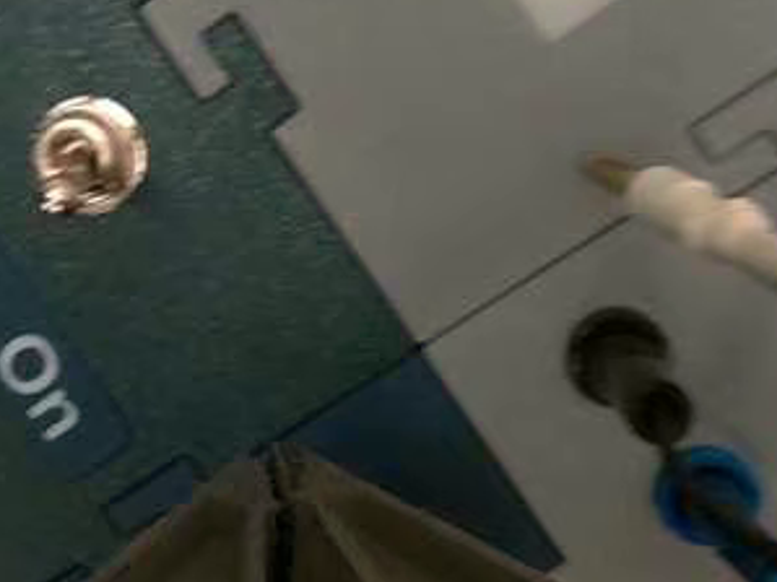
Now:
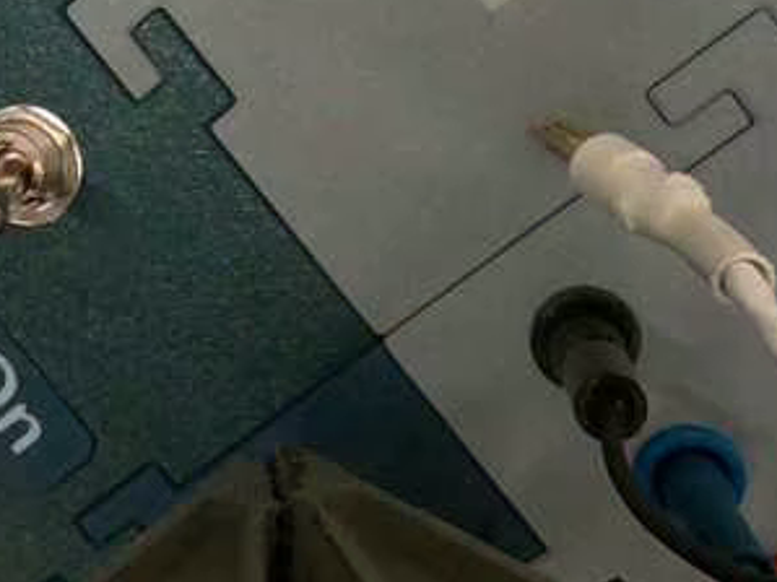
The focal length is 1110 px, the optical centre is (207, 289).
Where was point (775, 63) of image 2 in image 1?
out of view
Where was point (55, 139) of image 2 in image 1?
[120, 132]
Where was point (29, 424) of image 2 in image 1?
[66, 411]
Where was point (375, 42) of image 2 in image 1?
[438, 62]
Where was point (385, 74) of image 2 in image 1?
[445, 92]
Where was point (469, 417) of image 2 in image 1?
[500, 427]
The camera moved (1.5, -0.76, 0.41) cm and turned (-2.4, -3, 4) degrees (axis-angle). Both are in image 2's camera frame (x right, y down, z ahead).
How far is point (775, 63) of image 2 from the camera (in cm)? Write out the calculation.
In image 1: out of view, so can't triangulate
Estimated depth ≈ 13.3 cm
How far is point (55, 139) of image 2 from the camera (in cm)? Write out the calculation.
In image 1: (120, 132)
Lens distortion: small
With the camera's turn undone = (120, 132) rotated by (2.4, 3, -4) degrees = (165, 89)
Shift in x = 165 - 55 = 110 px
Pixels from centre = 165 - 207 = -42 px
Depth = (focal length · move right - pixels from centre · move ahead) / shift = (1110 · 1.5 - (-42) · 0.41) / 110 = (1665 - (-17.22)) / 110 = 1682.22 / 110 = 15.3 cm
